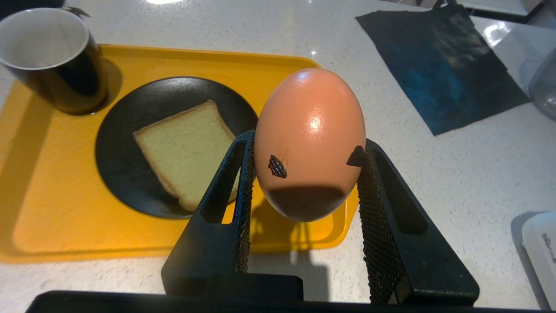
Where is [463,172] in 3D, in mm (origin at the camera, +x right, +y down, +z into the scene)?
(285, 24, 433)

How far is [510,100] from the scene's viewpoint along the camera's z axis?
20.71 inches

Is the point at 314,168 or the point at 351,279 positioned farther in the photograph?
the point at 351,279

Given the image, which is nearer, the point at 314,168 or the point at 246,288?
the point at 246,288

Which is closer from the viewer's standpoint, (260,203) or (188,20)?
(260,203)

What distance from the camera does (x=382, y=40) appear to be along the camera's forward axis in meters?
0.55

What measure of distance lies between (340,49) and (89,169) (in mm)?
439

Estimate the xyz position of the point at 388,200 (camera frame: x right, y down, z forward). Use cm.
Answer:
(3.6, 1.4, 9.2)

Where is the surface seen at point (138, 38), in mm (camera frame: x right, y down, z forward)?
(-224, -189, 453)

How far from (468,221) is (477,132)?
0.558ft

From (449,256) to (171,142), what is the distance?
0.33 metres

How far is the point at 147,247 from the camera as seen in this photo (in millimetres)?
313

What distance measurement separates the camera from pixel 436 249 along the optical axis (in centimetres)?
7.3

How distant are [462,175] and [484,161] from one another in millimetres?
56

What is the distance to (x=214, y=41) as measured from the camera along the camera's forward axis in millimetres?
476

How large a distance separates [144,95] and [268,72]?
189 millimetres

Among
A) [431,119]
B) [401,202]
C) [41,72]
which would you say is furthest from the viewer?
[431,119]

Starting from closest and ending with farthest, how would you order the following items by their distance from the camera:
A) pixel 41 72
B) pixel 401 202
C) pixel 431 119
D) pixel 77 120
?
pixel 401 202
pixel 41 72
pixel 77 120
pixel 431 119

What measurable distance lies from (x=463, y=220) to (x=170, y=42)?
0.52 metres

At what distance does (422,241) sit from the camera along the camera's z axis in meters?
0.07

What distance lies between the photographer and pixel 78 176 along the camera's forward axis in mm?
340

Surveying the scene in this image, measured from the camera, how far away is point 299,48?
1.645 ft

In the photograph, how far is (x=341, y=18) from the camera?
56.1 cm
